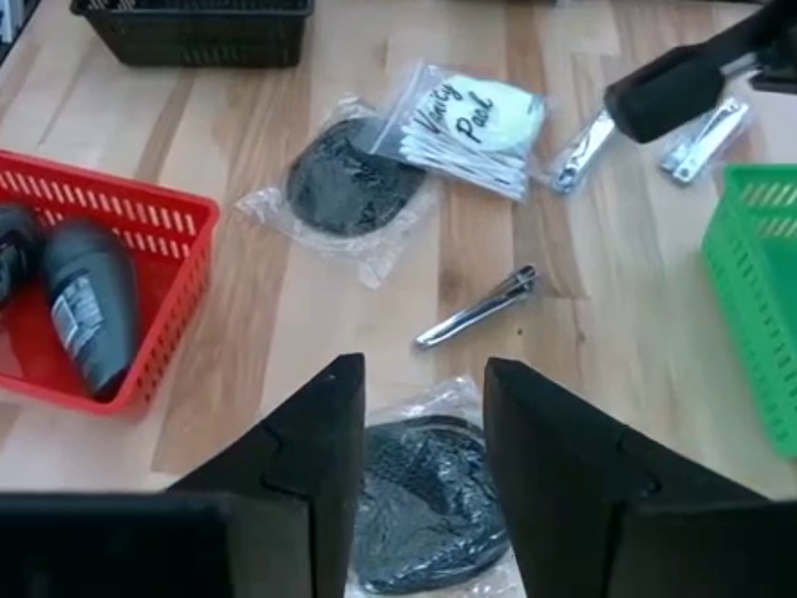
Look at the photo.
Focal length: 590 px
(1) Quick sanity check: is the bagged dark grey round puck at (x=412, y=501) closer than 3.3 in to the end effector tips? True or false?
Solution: False.
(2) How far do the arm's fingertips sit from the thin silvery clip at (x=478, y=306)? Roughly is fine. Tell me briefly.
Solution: roughly 8 in
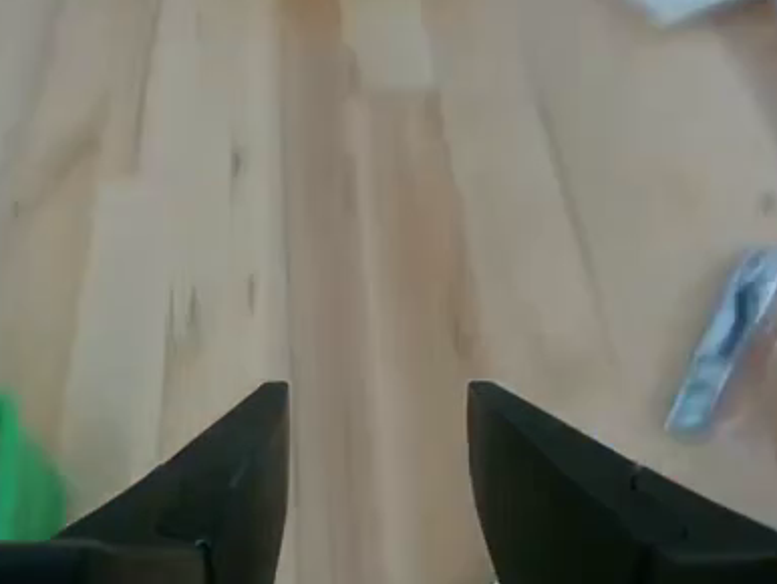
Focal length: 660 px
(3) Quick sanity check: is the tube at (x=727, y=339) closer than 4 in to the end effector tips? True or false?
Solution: False.
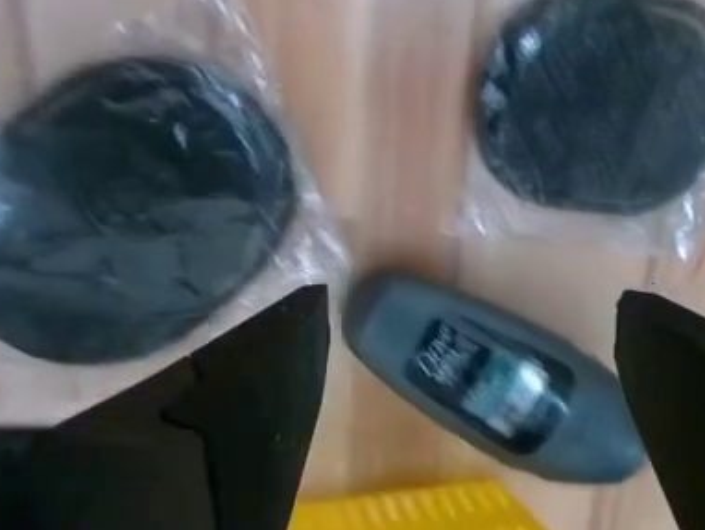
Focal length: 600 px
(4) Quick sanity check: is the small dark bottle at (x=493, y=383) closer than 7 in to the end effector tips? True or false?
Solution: True.
